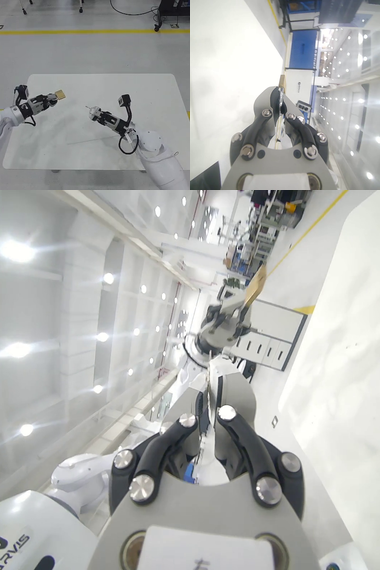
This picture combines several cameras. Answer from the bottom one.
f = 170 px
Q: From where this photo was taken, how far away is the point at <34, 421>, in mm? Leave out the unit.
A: 3163
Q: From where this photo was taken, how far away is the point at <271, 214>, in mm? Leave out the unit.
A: 3060
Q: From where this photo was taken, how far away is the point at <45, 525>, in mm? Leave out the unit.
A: 297
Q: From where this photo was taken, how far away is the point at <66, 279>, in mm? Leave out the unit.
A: 2830
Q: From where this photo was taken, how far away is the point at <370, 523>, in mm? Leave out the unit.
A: 189
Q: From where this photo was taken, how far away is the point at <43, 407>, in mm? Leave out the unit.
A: 3233
